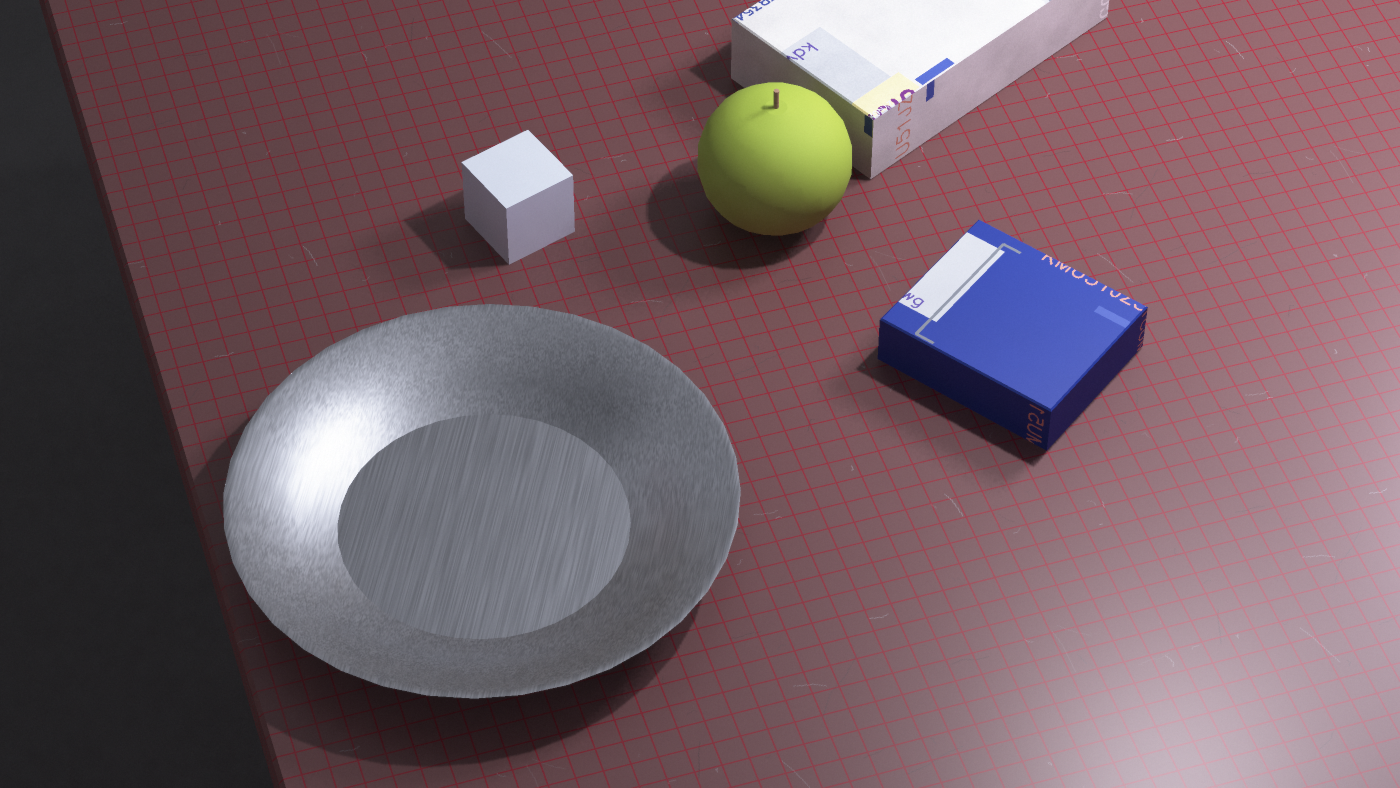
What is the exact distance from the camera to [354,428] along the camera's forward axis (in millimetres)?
1638

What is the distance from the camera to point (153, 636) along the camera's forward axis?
2.417 metres

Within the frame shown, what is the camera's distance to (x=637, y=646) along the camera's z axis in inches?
60.55

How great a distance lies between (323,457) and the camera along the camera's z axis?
64.01 inches

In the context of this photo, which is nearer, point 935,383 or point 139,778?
point 935,383

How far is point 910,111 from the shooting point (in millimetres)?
1744

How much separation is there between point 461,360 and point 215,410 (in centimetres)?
11.0

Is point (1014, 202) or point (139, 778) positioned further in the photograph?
point (139, 778)

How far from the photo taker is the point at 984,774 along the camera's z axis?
5.007 feet

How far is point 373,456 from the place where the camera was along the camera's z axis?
1.634m

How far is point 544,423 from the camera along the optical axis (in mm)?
1647

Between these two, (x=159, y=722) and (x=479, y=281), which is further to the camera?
(x=159, y=722)

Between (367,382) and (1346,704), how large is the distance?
1.454 feet

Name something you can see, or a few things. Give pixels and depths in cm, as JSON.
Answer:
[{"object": "box", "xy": [1012, 334], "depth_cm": 165.2}]

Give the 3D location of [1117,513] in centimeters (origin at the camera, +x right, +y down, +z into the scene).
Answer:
(17.9, 5.1, 161.9)

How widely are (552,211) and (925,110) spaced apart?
18.4cm

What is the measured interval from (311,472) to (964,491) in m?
0.281

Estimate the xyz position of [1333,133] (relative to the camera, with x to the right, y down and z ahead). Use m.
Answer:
(0.299, -0.123, 1.775)
